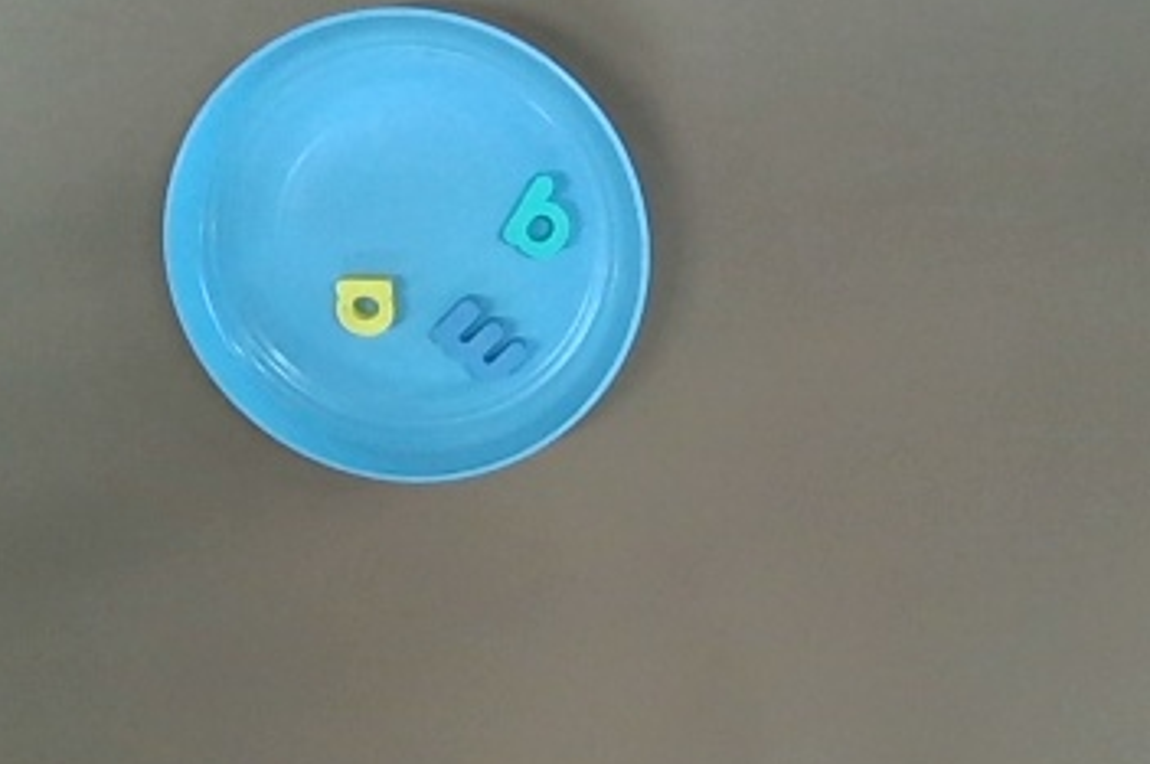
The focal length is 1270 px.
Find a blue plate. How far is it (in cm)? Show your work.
Location: (410, 239)
Opposite edges: (301, 31), (515, 461)
Span in pixels = sqrt((515 - 301)^2 + (461 - 31)^2) = 480 px
Real span ≈ 19.7 cm
Depth = focal length * real span / span in pixels = 1270 * 19.7 / 480 = 52.1 cm
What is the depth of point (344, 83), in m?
0.509
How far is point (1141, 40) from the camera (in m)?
0.503
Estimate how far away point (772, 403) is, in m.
0.555
